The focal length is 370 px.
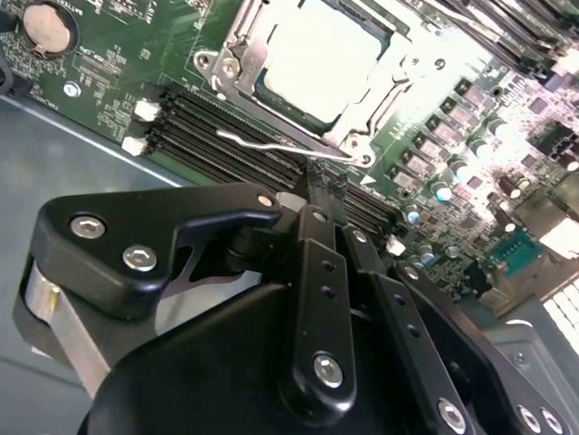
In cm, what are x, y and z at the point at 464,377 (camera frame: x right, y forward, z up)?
(4.4, 9.2, -4.0)

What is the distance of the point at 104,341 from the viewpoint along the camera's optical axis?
65mm

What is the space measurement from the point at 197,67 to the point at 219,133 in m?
0.032

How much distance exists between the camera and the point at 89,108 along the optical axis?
18.7 cm

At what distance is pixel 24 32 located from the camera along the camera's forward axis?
164mm

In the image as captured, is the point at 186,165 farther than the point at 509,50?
Yes

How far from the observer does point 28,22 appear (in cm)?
16.1

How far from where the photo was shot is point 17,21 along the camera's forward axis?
0.167 m

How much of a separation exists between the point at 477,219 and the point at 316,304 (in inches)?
6.71

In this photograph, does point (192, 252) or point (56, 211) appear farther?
point (192, 252)

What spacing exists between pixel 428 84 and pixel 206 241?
13.4 cm

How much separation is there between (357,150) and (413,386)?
13.6 centimetres

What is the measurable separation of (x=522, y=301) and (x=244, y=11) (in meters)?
0.207

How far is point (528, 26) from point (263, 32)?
11.3 cm

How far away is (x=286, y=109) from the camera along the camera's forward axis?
179 mm

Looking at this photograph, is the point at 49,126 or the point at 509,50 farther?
the point at 49,126

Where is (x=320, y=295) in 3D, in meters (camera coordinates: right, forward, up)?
(0.007, 0.080, -0.017)

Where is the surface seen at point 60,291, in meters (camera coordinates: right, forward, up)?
(-0.044, 0.070, -0.014)

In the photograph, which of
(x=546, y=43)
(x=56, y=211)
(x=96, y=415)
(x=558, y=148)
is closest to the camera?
(x=96, y=415)

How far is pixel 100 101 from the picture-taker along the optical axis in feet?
0.605

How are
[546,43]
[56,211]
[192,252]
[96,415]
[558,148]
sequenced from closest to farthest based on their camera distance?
1. [96,415]
2. [56,211]
3. [192,252]
4. [546,43]
5. [558,148]

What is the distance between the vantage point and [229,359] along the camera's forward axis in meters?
0.064

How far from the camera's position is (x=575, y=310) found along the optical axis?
0.585 ft
